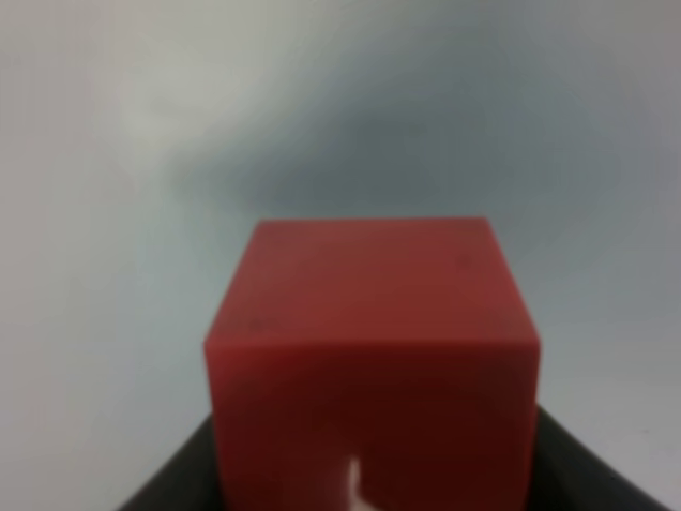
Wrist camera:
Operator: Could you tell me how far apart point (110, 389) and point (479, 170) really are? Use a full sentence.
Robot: The direct distance between point (110, 389) and point (479, 170) works out to 13.3 cm.
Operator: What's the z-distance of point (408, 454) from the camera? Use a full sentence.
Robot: The camera sees point (408, 454) at a depth of 8.9 cm.
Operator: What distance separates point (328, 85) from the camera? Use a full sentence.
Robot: Seen from the camera, point (328, 85) lies at a depth of 18.5 cm.
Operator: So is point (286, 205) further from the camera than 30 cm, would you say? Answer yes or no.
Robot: No.
